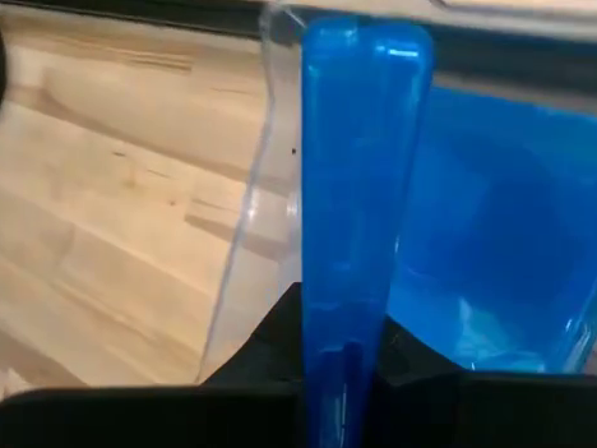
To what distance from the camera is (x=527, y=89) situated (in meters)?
0.215

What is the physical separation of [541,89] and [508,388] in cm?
22.0

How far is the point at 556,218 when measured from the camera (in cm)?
20.2

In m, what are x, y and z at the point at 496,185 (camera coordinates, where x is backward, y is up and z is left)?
(-0.212, 0.019, -0.099)

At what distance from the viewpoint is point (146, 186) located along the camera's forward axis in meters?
0.330

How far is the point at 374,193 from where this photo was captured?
0.062 m

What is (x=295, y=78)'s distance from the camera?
0.272 meters

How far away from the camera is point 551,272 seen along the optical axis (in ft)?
0.668

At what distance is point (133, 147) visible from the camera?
33.6 cm

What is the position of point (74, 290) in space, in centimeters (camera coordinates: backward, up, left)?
(-37.1, -6.2, 21.0)

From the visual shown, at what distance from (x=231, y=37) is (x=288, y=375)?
285mm

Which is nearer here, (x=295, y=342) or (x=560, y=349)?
(x=295, y=342)

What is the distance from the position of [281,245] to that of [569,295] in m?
0.162

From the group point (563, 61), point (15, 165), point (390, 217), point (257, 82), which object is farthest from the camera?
point (15, 165)

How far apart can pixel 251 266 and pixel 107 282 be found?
0.494 feet

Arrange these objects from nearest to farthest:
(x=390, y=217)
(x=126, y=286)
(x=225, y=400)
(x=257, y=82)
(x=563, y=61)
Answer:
1. (x=225, y=400)
2. (x=390, y=217)
3. (x=563, y=61)
4. (x=257, y=82)
5. (x=126, y=286)

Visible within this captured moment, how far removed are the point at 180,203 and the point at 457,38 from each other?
215mm

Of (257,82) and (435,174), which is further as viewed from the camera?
(257,82)

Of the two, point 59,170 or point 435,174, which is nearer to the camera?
point 435,174

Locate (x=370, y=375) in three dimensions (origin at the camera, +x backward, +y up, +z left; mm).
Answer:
(-63, -23, -11)

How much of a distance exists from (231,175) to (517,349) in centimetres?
20.4

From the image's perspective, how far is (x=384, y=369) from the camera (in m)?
0.061

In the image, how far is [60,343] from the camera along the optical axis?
38.1cm
